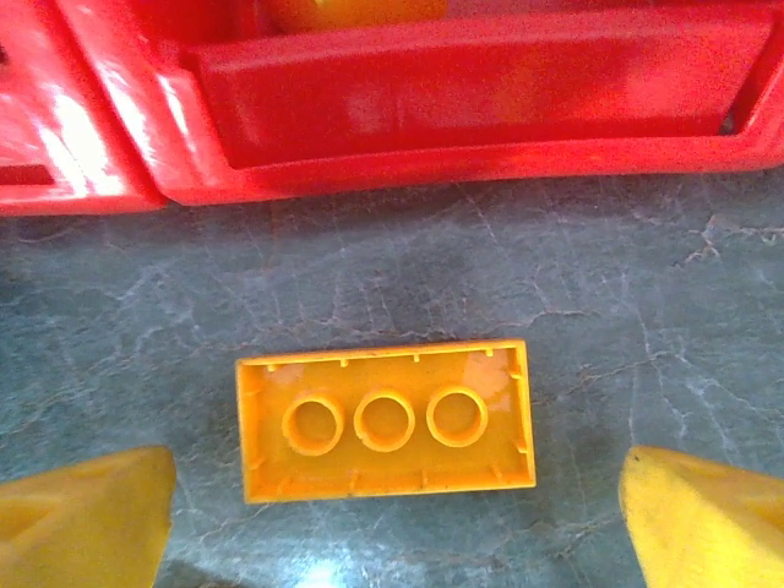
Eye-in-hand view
<question>Distance of the containers near x=466, y=86 from the lens? Answer in a sentence.</question>
<answer>That's 3.1 inches.</answer>
<question>Work out how far the upturned yellow brick near x=386, y=420 is from the camera's viewpoint. Tell me briefly.</question>
<answer>About 4.3 inches.</answer>
<question>Would a ruler show the upturned yellow brick near x=386, y=420 as wider than 3.2 inches? (yes/no)</question>
<answer>no</answer>
